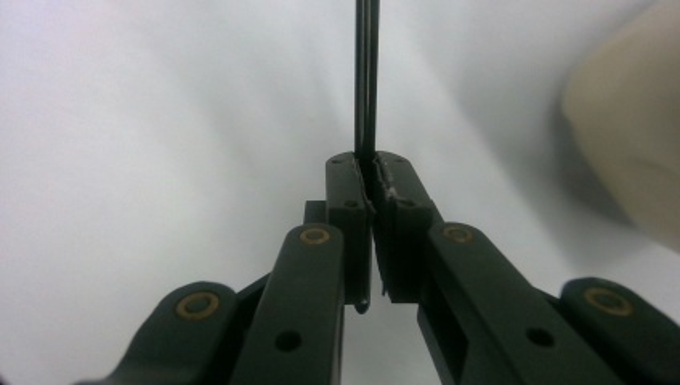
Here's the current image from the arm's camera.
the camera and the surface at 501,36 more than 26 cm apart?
no
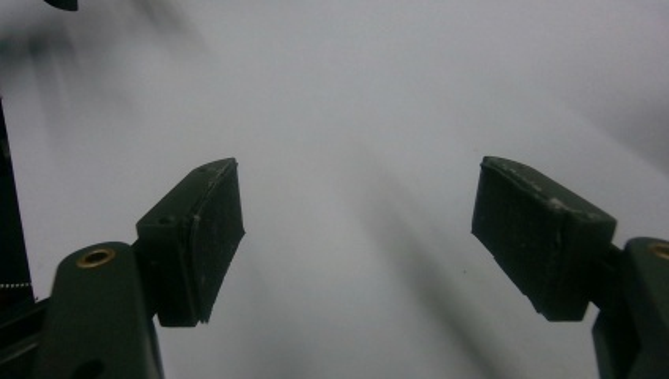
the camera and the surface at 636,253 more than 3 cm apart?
yes
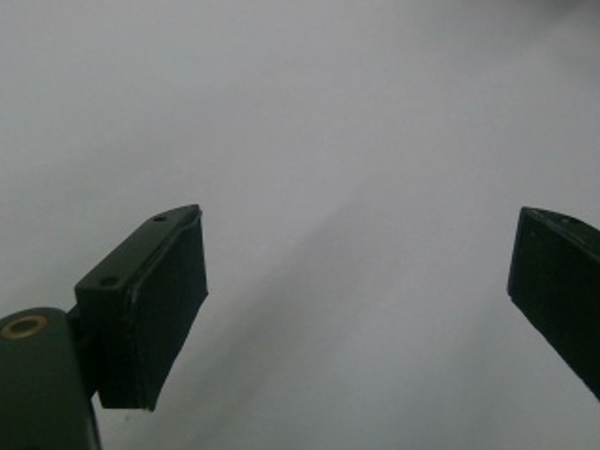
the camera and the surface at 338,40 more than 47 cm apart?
no
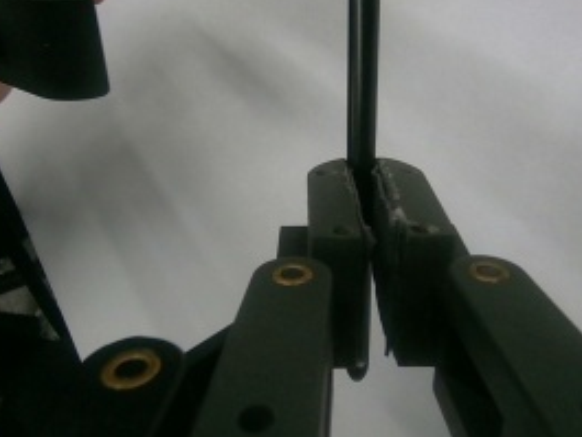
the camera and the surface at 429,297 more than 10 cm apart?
no
